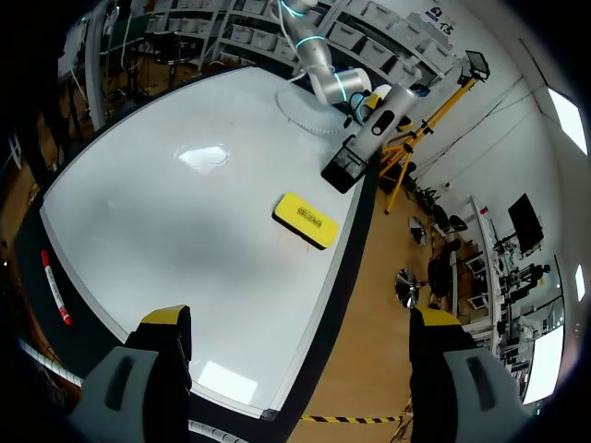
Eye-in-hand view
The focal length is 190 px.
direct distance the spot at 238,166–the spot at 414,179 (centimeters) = 275
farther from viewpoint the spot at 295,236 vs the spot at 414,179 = spot at 414,179
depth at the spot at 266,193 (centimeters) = 34
